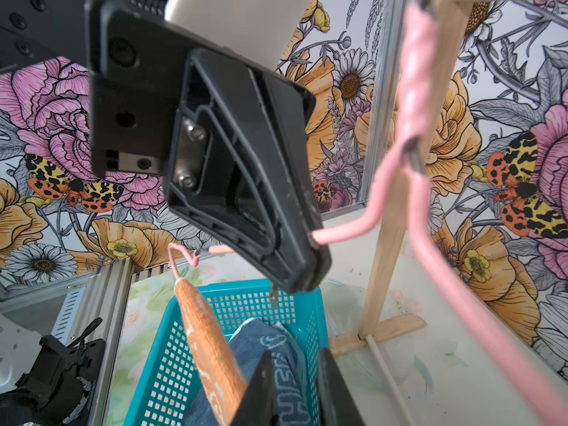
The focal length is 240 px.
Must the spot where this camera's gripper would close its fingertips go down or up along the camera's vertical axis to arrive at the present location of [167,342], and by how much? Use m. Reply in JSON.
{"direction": "down", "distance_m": 0.132}

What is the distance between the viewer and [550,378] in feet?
1.142

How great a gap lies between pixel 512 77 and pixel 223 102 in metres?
0.466

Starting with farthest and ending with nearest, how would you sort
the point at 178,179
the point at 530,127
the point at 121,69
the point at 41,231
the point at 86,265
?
the point at 86,265 > the point at 41,231 > the point at 530,127 > the point at 178,179 > the point at 121,69

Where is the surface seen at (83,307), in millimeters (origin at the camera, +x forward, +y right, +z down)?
(547, -446, 197)

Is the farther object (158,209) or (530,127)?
(158,209)

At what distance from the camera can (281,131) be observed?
0.086 metres

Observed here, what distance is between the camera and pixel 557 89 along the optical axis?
0.296m

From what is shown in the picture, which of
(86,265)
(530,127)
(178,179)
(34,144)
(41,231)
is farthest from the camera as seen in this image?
(86,265)

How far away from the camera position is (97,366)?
439 mm

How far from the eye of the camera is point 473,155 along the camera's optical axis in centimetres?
42.1

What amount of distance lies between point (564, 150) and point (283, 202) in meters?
0.445

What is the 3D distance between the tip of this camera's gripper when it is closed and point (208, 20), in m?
0.132

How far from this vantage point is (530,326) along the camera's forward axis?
390 millimetres

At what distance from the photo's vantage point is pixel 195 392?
0.393 meters

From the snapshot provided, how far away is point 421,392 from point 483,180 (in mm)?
353

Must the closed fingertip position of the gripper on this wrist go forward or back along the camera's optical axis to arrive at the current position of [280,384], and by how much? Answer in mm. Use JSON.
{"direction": "back", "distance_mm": 20}

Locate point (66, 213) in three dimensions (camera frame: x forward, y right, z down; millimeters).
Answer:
(538, -466, 2)

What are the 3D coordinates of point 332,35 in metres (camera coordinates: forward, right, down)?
(0.492, 0.100, -0.334)

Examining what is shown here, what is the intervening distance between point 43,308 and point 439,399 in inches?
32.09

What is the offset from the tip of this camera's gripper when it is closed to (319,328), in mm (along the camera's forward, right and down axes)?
(248, 48, 103)

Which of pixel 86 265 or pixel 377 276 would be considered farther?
pixel 86 265

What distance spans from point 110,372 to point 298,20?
58.4 cm

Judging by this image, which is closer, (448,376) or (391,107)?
(448,376)

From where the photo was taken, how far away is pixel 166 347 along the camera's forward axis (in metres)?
0.365

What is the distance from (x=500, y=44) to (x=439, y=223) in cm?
31.9

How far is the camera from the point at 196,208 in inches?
4.03
